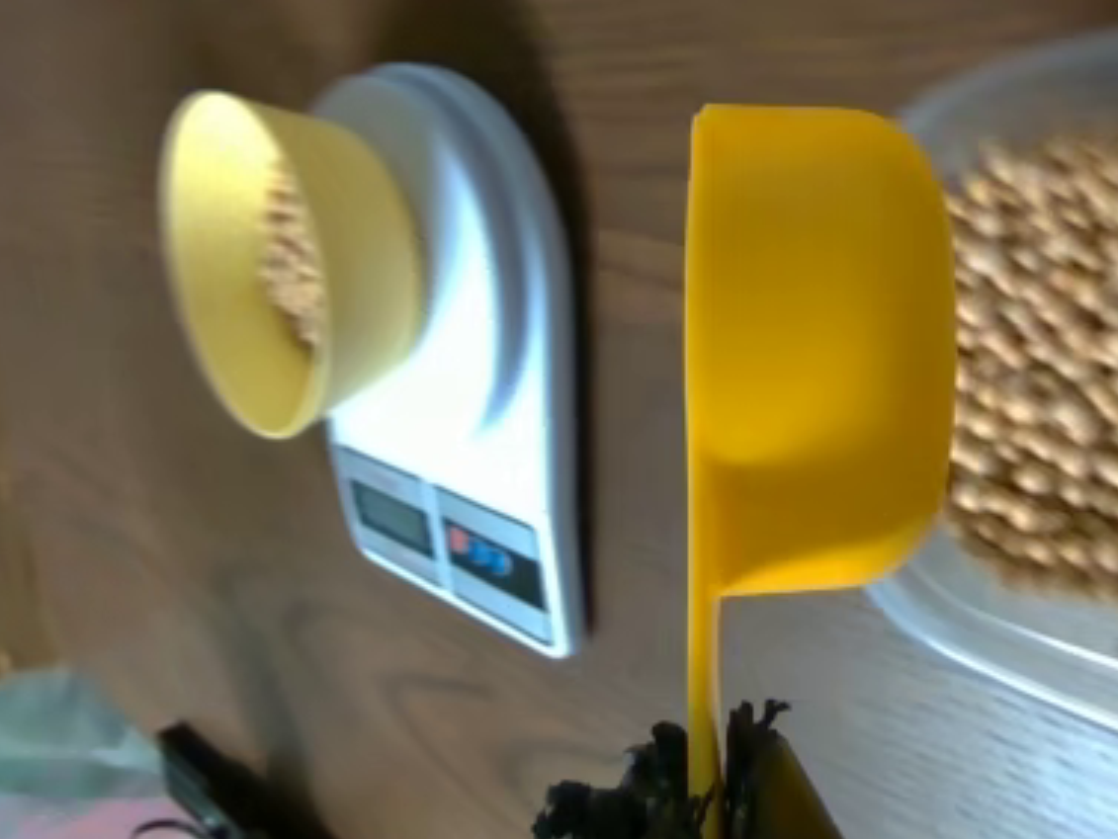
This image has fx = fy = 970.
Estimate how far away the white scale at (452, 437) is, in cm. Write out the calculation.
Real size ≈ 21.9 cm
Opposite edges: (435, 69), (463, 608)
Apparent size = √((463 − 435)² + (608 − 69)²) = 540 px
Depth = focal length × real size ÷ apparent size = 970 × 21.9 ÷ 540 = 39.3 cm
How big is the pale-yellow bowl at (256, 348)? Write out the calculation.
Real size ≈ 11.2 cm
Opposite edges: (208, 94), (355, 388)
Apparent size = √((355 − 208)² + (388 − 94)²) = 329 px
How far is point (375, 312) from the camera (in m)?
0.321
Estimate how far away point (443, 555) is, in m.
0.418
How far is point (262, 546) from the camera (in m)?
0.584
